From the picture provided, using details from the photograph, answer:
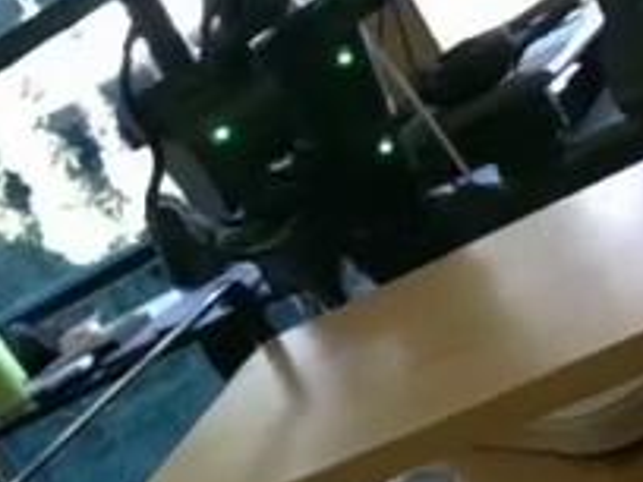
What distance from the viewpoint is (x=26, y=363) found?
2756 mm

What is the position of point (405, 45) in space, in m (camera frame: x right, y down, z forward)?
(0.101, -0.226, 1.216)

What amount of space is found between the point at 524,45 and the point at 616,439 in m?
0.715

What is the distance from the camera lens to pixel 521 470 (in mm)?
565

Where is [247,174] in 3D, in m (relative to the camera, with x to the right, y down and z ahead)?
(-0.040, -0.037, 0.608)

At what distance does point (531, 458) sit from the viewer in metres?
0.575

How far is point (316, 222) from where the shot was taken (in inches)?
24.83

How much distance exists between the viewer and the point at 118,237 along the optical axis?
334.5cm

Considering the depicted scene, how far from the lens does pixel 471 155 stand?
1.089m

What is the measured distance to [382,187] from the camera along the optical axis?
0.631 m

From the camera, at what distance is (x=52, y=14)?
3.256 m

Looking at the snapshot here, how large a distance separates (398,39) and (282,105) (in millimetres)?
650

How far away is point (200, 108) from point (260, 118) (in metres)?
0.034

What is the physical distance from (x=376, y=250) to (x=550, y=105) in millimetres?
465

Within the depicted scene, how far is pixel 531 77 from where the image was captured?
105.5 centimetres

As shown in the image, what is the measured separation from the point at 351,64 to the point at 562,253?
26.7 centimetres

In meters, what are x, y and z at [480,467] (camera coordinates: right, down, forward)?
(0.096, 0.137, 0.602)
